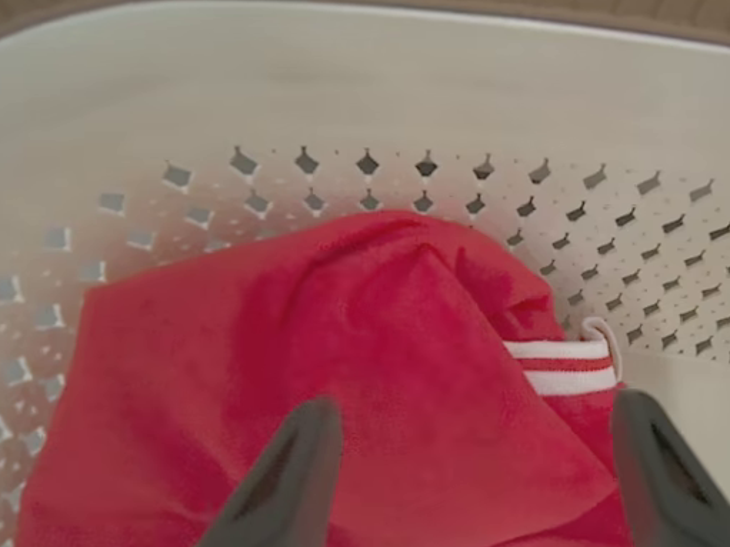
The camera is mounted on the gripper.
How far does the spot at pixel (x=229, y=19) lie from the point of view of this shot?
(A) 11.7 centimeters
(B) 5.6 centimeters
(A)
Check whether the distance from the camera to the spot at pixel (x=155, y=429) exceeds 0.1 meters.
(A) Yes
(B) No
(A)
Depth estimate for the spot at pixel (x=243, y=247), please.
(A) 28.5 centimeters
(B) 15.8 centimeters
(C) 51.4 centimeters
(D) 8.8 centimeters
(B)
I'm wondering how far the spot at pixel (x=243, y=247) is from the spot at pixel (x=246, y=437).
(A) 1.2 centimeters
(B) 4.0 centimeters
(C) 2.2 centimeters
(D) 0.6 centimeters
(B)
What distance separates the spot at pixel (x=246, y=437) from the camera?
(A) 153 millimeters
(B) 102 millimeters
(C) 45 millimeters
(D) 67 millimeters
(A)
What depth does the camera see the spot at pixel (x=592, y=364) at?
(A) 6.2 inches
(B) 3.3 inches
(A)
